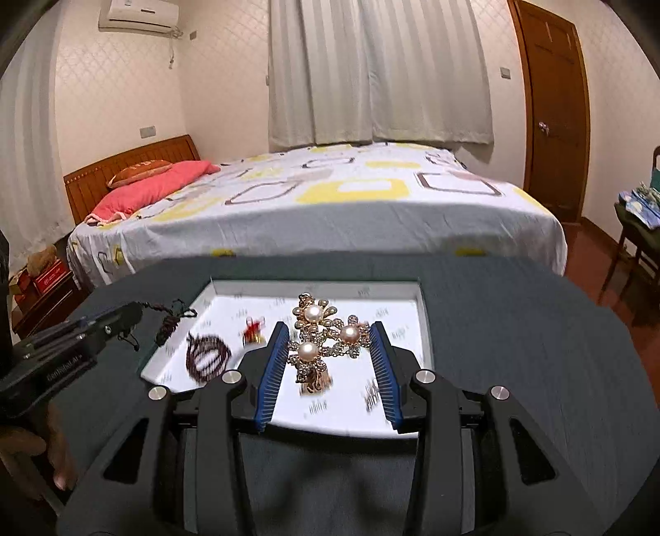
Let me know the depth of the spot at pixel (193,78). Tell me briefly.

About 1.576 metres.

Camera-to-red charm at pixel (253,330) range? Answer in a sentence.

It's 0.307 metres away.

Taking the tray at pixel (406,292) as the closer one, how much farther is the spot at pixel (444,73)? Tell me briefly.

Around 0.903 metres, I think.

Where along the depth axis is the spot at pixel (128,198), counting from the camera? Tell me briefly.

Around 0.969 metres.

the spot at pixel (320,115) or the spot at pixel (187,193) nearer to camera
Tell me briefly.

The spot at pixel (187,193).

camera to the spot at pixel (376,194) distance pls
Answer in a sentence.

It's roughly 0.530 metres from the lens.

